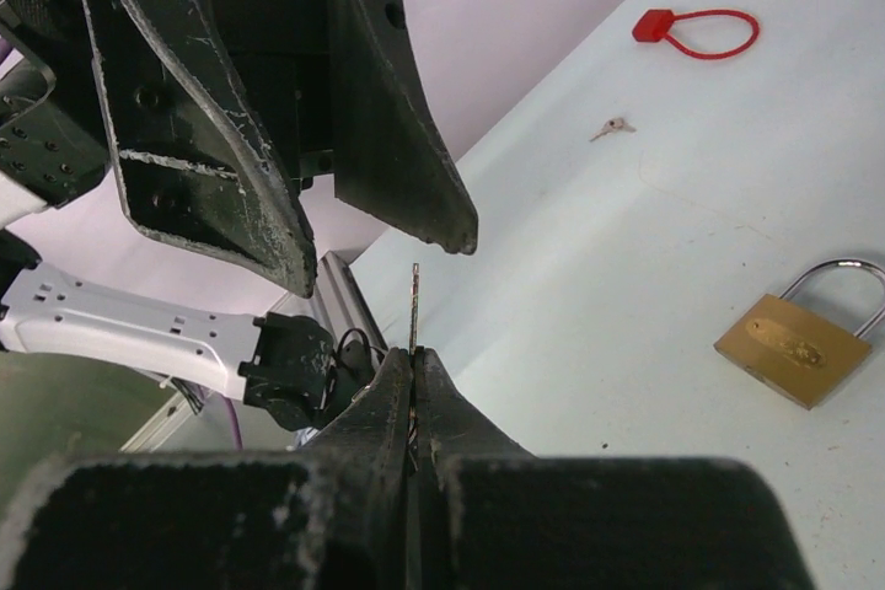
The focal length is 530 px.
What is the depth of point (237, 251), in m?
0.14
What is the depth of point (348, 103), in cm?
17.5
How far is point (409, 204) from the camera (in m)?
0.16
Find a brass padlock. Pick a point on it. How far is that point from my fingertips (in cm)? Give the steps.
Where the fingertips would meet: at (414, 358), depth: about 14.9 cm
Brass padlock: at (782, 343), depth: about 32.8 cm
Ahead = object depth - fingertip depth = 32.8 - 14.9 = 17.9 cm
Right of the fingertips: about 23.0 cm
Down from the fingertips: about 1.2 cm
Distance = sqrt(ahead^2 + right^2 + down^2) = sqrt(17.9^2 + 23.0^2 + 1.2^2) = 29.2 cm
